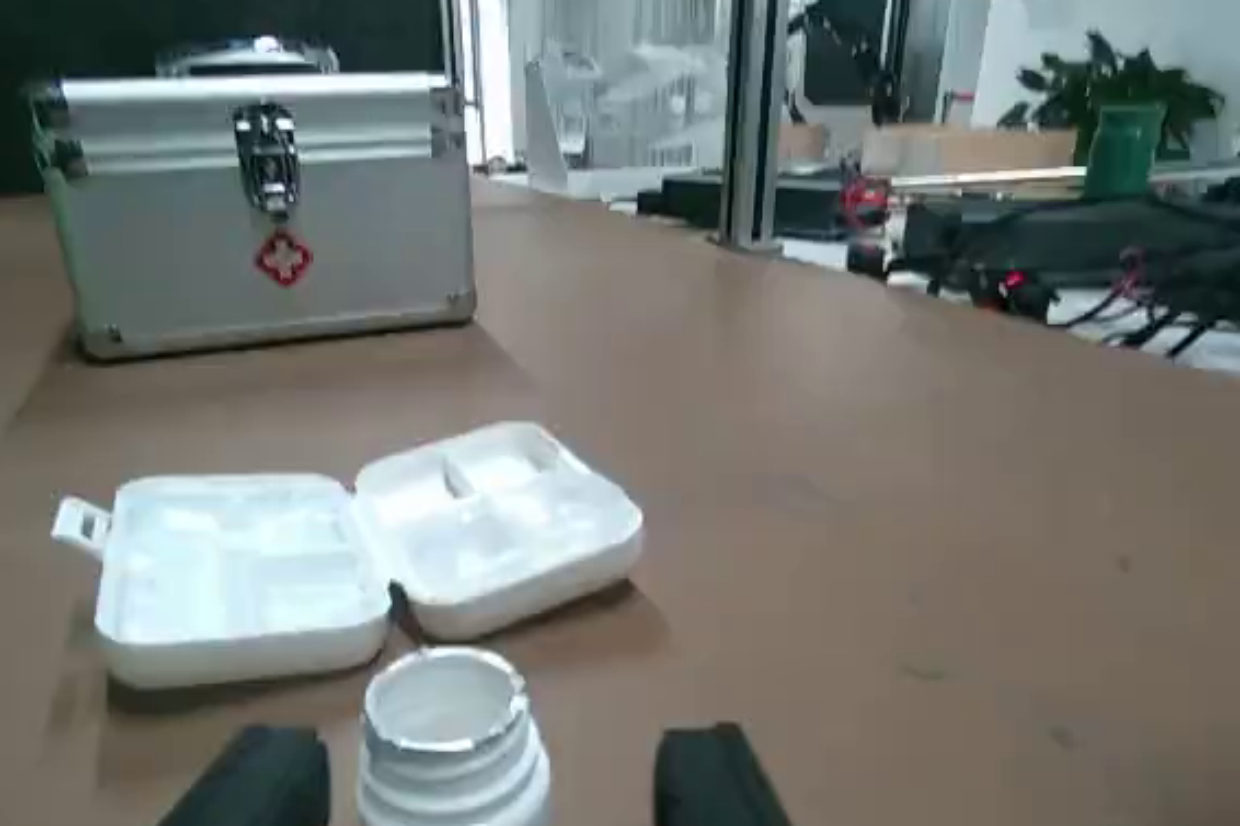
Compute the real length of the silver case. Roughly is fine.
Approximately 24 cm.
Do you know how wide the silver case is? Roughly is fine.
roughly 15 cm
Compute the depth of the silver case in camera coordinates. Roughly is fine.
I'd say 50 cm.
